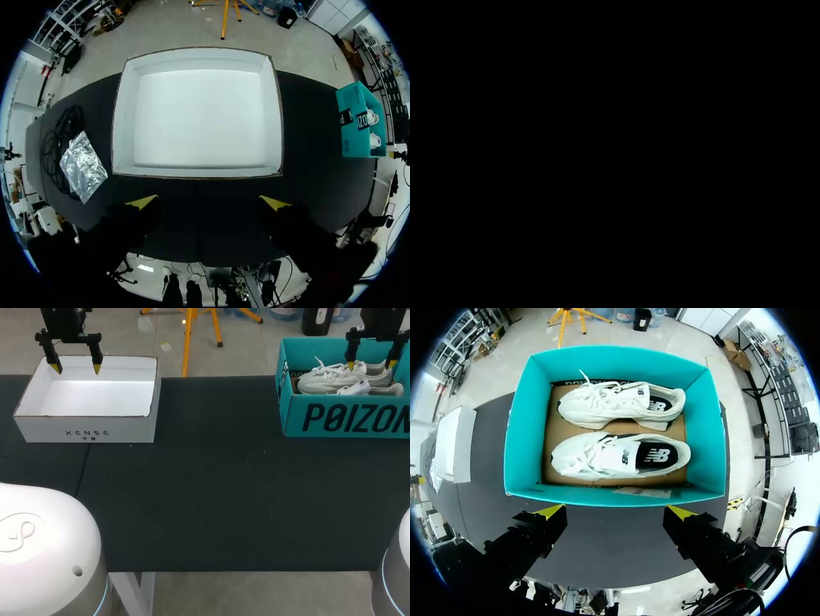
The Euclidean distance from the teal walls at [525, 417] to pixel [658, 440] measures 28 centimeters.
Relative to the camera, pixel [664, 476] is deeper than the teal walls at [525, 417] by 12 centimeters.
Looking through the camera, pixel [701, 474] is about 27 centimeters away.
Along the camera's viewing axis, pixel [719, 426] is 21 centimeters out.
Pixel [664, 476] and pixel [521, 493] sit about 33 centimeters from each other.
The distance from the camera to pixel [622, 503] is 19 centimeters.
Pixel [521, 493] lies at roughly 18 centimeters from the camera.
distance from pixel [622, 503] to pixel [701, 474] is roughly 21 centimeters
